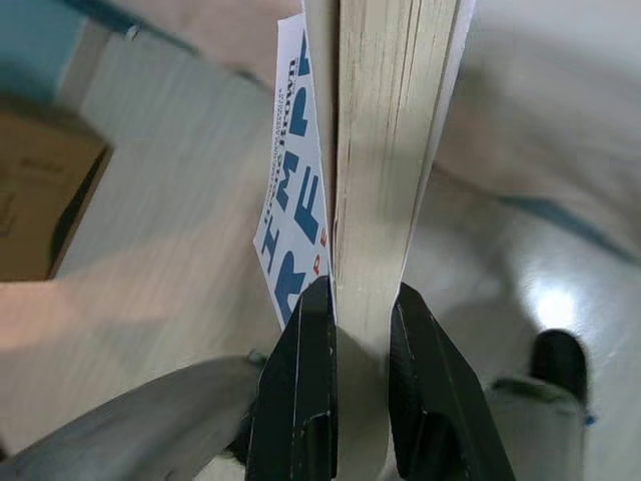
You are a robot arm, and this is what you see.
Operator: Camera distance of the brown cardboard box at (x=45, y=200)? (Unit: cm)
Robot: 93.6 centimetres
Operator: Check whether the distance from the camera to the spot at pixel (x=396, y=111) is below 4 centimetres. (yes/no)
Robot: No
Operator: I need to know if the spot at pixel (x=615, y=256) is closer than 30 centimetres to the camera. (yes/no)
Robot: No
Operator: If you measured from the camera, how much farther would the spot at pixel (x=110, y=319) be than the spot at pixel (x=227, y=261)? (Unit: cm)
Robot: 14.0 centimetres
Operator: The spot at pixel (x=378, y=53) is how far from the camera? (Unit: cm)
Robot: 7.3 centimetres
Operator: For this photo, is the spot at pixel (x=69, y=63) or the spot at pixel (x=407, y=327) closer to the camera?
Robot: The spot at pixel (x=407, y=327)
